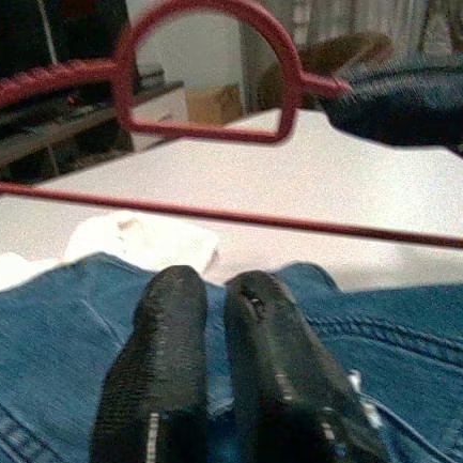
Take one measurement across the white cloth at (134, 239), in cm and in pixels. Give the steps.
Real span ≈ 13.3 cm
Endpoints: (71, 234), (216, 247)
Apparent span = √((216 - 71)² + (247 - 234)²) = 146 px
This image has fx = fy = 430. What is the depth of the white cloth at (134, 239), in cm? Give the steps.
Distance = focal length × real span / apparent span = 430 × 13.3 / 146 = 39.2 cm
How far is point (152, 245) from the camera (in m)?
0.403
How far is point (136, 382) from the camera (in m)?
0.061
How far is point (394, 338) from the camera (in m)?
0.174
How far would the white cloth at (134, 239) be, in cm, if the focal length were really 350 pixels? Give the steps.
Distance = focal length × real span / apparent span = 350 × 13.3 / 146 = 31.9 cm
